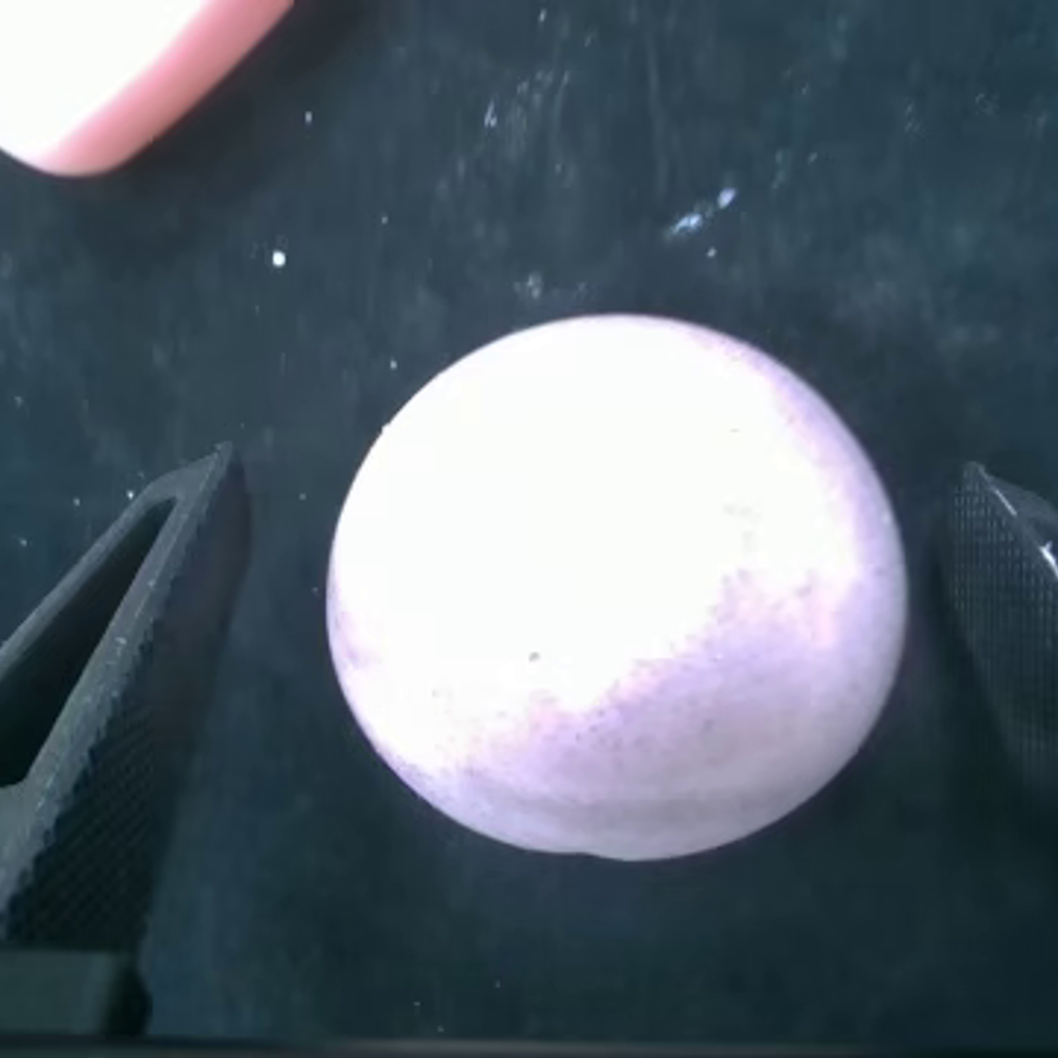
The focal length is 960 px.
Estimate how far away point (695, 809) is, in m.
0.098
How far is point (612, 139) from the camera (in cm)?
13.3
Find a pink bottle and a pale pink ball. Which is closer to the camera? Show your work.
Pink bottle: pixel (69, 74), depth: about 11.7 cm
Pale pink ball: pixel (618, 577), depth: about 9.3 cm
Depths: 9.3 < 11.7
Answer: pale pink ball
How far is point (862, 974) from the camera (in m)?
0.146
